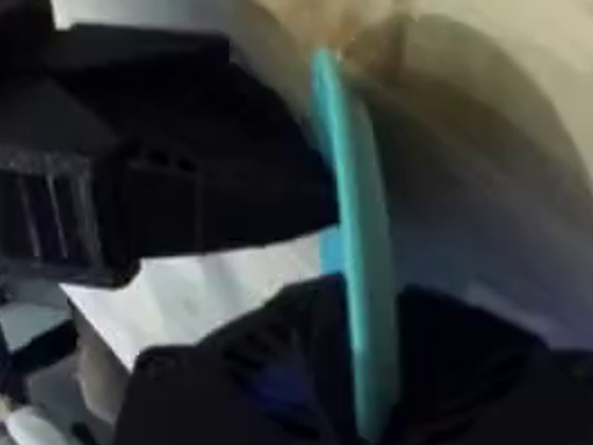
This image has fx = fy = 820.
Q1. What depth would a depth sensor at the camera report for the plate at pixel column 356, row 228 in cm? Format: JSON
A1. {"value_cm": 16.4}

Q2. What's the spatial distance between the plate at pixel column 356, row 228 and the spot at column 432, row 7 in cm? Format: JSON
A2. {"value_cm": 5.4}

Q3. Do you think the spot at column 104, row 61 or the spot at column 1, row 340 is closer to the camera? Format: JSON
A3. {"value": "spot at column 104, row 61"}

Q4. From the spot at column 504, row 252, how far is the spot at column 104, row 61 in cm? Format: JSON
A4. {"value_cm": 12.2}

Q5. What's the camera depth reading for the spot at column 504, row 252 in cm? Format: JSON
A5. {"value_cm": 19.7}

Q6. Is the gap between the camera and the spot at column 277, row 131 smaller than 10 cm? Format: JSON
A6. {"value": false}

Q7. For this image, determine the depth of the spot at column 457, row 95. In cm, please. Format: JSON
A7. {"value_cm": 18.6}

